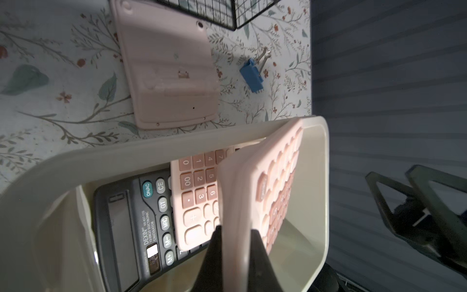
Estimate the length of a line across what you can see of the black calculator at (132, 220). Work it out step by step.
Physical size ≈ 11.8 cm
Opposite edges: (112, 182), (161, 274)
Size in pixels = √((161 - 112)² + (274 - 182)²) = 104 px
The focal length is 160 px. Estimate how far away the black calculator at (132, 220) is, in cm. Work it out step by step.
Depth = focal length × physical size / size in pixels = 160 × 11.8 / 104 = 18.2 cm
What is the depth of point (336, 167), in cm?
54.0
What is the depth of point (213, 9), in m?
0.264
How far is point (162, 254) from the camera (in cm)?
19.2
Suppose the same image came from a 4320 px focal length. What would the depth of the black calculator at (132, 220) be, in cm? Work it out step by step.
Depth = focal length × physical size / size in pixels = 4320 × 11.8 / 104 = 490.2 cm
